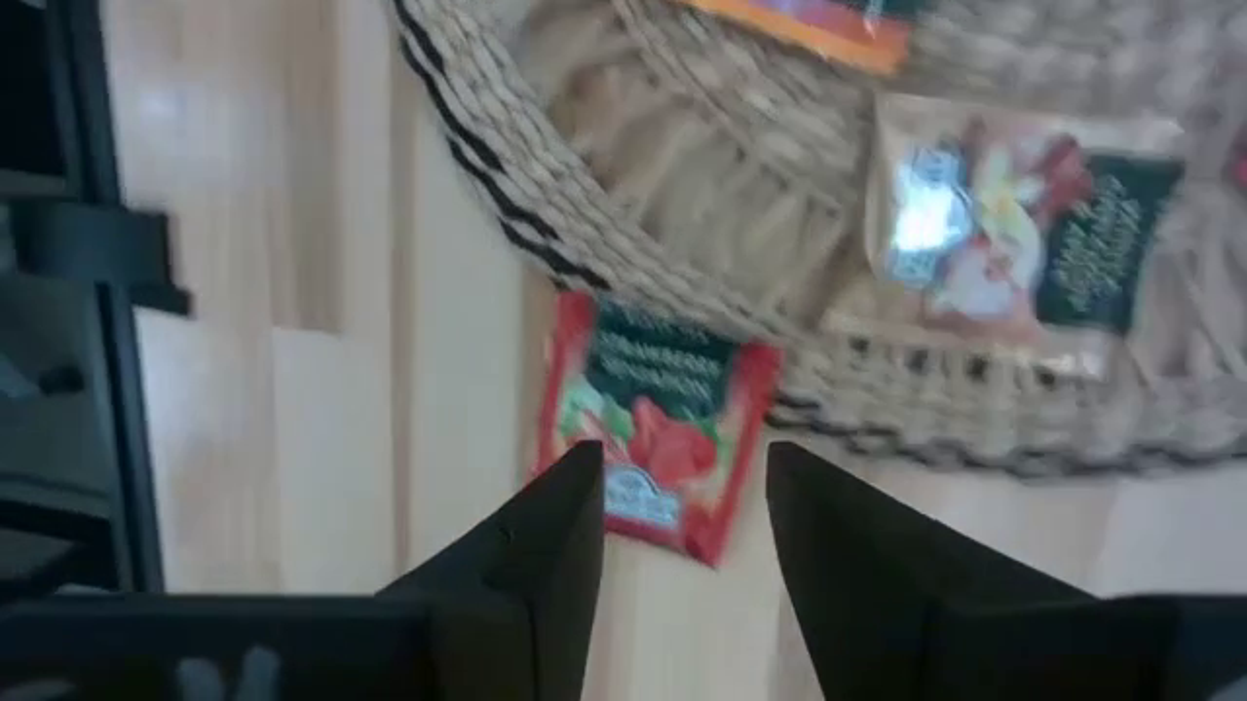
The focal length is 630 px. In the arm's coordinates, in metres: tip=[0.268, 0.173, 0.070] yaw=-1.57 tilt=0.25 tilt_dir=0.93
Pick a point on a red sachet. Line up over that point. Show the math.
Red sachet: pixel (659, 388)
Spot straight below the gripper: (715, 368)
Error right in the picture ≈ -0.016 m
Error up in the picture ≈ -0.007 m
Picture right, in the arm's axes = (cos(yaw), sin(yaw)) = (cos(-1.57), sin(-1.57)) = (0.001, -1.000)
Picture up, in the arm's axes = (-sin(yaw), cos(yaw)) = (1.000, 0.001)
Move = error right · picture right + error up · picture up = -0.016 · (0.001, -1.000) + (-0.007) · (1.000, 0.001) = (-0.007, 0.016) m
Goal = tip + move = (0.268, 0.173) + (-0.007, 0.016) = (0.261, 0.189) m
Distance to move = √((-0.007)² + 0.016²) = 0.017 m
Lined up already (within 0.02 m)? 0.017 < 0.02, so yes
